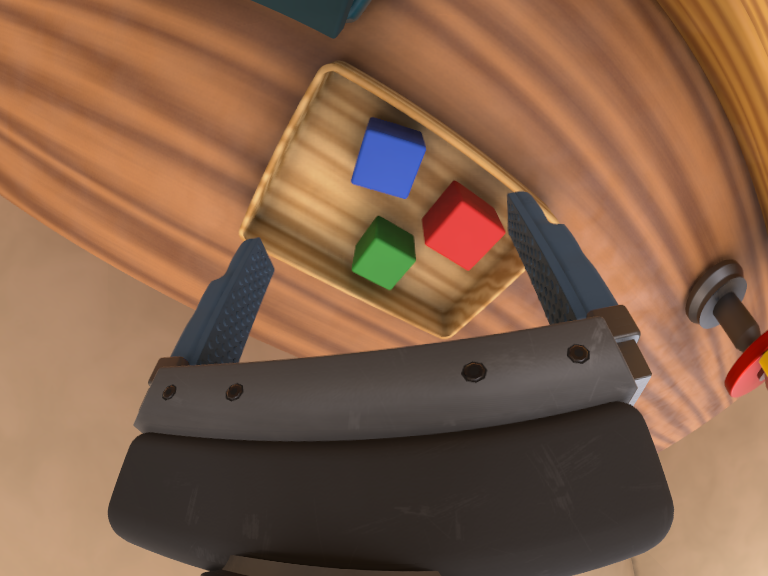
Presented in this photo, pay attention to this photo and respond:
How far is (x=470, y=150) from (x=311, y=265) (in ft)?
0.430

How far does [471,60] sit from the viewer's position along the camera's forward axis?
0.174m

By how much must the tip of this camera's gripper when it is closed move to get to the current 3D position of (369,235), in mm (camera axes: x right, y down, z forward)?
(-9, -10, 80)

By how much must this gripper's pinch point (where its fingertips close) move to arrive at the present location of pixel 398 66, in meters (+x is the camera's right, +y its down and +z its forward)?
(0.010, -0.106, 0.026)

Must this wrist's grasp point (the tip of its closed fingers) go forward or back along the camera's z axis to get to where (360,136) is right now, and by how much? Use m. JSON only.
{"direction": "forward", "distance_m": 0.052}

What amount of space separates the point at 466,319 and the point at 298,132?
18.0cm

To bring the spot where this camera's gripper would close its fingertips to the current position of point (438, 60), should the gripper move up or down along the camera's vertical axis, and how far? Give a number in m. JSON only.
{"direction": "up", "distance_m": 0.109}

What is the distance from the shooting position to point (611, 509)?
0.036 m

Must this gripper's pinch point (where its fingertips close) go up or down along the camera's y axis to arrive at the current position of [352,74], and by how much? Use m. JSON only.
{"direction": "up", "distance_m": 0.083}

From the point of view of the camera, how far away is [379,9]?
0.156m

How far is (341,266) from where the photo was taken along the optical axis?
0.261 m

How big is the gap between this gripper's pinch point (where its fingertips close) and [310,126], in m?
0.101

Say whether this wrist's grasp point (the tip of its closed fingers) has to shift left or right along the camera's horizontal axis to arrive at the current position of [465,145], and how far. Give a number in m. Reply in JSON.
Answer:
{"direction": "right", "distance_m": 0.046}

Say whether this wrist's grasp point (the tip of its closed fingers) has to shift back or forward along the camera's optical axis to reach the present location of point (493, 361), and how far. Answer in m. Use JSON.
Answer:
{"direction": "back", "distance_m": 0.090}

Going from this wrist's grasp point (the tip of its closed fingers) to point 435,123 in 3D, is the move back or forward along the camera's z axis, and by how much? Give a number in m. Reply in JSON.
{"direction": "forward", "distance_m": 0.024}

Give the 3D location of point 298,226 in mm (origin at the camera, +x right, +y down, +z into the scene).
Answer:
(-62, -45, 248)

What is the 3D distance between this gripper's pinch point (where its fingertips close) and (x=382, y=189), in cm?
5.1

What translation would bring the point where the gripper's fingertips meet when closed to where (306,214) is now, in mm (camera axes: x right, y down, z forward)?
(-54, -28, 89)

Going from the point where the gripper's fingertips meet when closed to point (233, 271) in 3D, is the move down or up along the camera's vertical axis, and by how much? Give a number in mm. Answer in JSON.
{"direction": "down", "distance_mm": 18}

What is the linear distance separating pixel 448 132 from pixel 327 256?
0.128 metres
